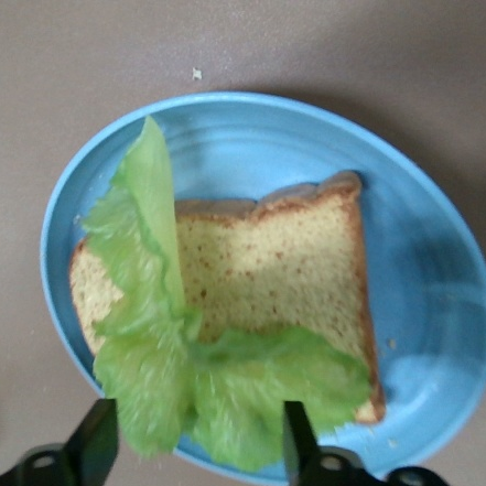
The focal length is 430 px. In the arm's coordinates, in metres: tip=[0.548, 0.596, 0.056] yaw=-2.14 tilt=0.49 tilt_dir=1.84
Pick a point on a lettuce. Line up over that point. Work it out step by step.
Lettuce: pixel (219, 391)
Spot straight below the gripper: (202, 421)
Error right in the picture ≈ 0.007 m
Error up in the picture ≈ 0.017 m
Picture right, in the arm's axes = (cos(yaw), sin(yaw)) = (cos(-2.14), sin(-2.14)) = (-0.539, -0.842)
Picture up, in the arm's axes = (-sin(yaw), cos(yaw)) = (0.842, -0.539)
Move = error right × picture right + error up × picture up = 0.007 × (-0.539, -0.842) + 0.017 × (0.842, -0.539) = (0.011, -0.015) m
Target = tip + move = (0.548, 0.596) + (0.011, -0.015) = (0.559, 0.581) m
Length of the move = √(0.011² + (-0.015)²) = 0.019 m
Already lined up (within 0.02 m)? 0.019 < 0.02, so yes
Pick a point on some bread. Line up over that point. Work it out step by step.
Bread: pixel (270, 263)
Spot straight below the gripper: (202, 421)
Error right in the picture ≈ 0.015 m
Error up in the picture ≈ 0.051 m
Picture right, in the arm's axes = (cos(yaw), sin(yaw)) = (cos(-2.14), sin(-2.14)) = (-0.539, -0.842)
Picture up, in the arm's axes = (-sin(yaw), cos(yaw)) = (0.842, -0.539)
Move = error right × picture right + error up × picture up = 0.015 × (-0.539, -0.842) + 0.051 × (0.842, -0.539) = (0.035, -0.040) m
Target = tip + move = (0.548, 0.596) + (0.035, -0.040) = (0.583, 0.556) m
Length of the move = √(0.035² + (-0.040)²) = 0.053 m
Already lined up (within 0.02 m)? 0.053 ≥ 0.02, so no
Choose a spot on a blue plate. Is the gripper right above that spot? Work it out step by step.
Blue plate: pixel (239, 146)
Spot straight below the gripper: (202, 421)
Error right in the picture ≈ -0.002 m
Error up in the picture ≈ 0.094 m
Picture right, in the arm's axes = (cos(yaw), sin(yaw)) = (cos(-2.14), sin(-2.14)) = (-0.539, -0.842)
Picture up, in the arm's axes = (-sin(yaw), cos(yaw)) = (0.842, -0.539)
Move = error right × picture right + error up × picture up = -0.002 × (-0.539, -0.842) + 0.094 × (0.842, -0.539) = (0.080, -0.049) m
Target = tip + move = (0.548, 0.596) + (0.080, -0.049) = (0.628, 0.547) m
Length of the move = √(0.080² + (-0.049)²) = 0.094 m
Lined up (within 0.02 m)? 0.094 ≥ 0.02, so no
